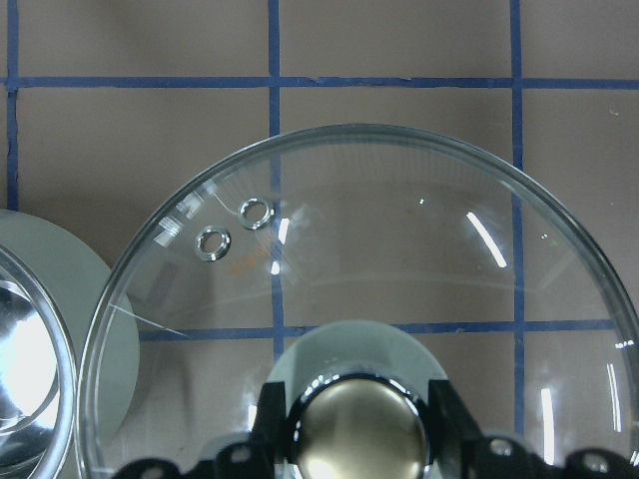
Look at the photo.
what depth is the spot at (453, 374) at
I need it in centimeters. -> ~44.8 cm.
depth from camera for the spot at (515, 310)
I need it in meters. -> ~0.451 m.
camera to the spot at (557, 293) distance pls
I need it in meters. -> ~0.440 m.
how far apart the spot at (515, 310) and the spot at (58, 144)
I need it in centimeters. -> ~46.3 cm.
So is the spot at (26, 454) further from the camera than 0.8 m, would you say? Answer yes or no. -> No.
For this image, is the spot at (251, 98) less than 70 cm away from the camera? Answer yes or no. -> Yes.
